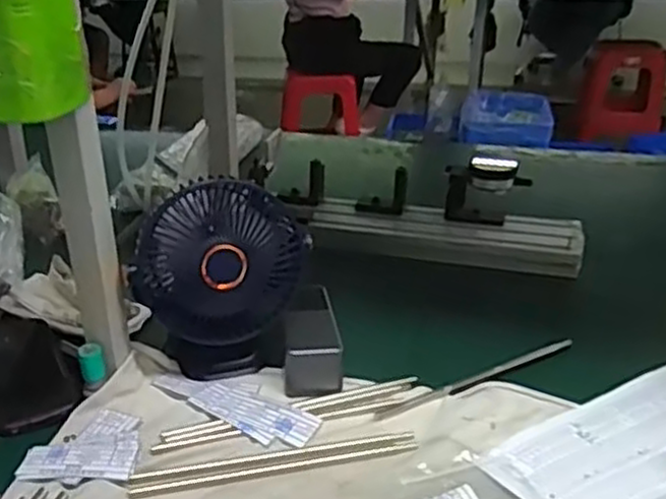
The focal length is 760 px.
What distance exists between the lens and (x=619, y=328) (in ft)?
3.121

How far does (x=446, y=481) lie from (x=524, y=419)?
0.345 ft

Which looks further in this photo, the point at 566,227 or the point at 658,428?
the point at 566,227

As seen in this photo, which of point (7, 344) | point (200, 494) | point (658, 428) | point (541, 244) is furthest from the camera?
point (541, 244)

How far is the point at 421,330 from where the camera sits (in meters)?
1.105

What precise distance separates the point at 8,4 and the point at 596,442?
1.810 feet

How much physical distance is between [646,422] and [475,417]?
0.142 meters

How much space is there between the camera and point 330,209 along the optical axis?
1.035m

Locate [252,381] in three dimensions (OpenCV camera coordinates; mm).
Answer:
(-79, 127, 718)

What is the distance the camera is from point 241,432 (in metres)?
0.642

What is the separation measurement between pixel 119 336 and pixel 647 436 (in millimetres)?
460

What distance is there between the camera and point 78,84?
543 millimetres

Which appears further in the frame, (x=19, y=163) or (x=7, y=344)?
(x=19, y=163)

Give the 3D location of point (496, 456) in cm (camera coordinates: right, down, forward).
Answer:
(12.9, 16.9, 62.1)

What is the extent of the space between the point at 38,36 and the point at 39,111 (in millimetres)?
47

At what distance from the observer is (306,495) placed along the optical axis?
580 millimetres

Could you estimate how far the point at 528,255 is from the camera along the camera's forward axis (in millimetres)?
938

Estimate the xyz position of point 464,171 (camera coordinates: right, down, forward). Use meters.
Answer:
(0.157, -0.093, 0.984)

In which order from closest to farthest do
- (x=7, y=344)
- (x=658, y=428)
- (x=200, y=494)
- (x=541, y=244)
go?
1. (x=200, y=494)
2. (x=658, y=428)
3. (x=7, y=344)
4. (x=541, y=244)

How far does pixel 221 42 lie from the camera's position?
0.887 metres

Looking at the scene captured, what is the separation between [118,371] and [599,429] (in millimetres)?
424

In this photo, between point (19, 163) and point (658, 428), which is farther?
point (19, 163)

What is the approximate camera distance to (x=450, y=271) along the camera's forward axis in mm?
1067
